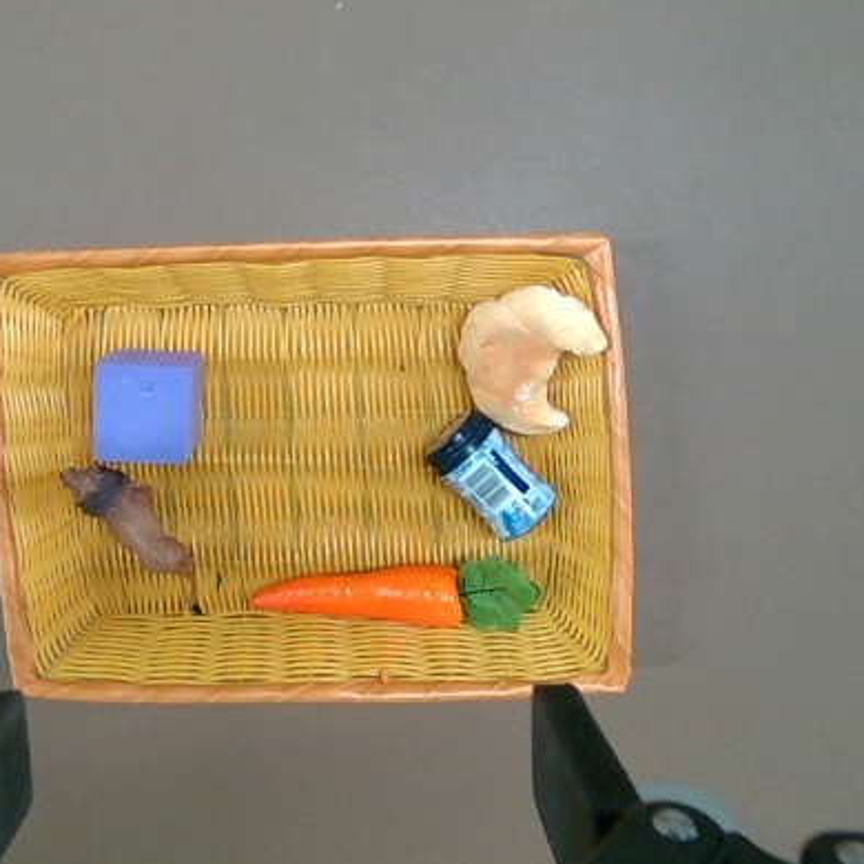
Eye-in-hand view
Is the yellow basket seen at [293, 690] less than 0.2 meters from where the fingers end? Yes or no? No
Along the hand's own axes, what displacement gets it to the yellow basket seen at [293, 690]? Left by 0.015 meters, down by 0.174 meters, forward by 0.357 meters
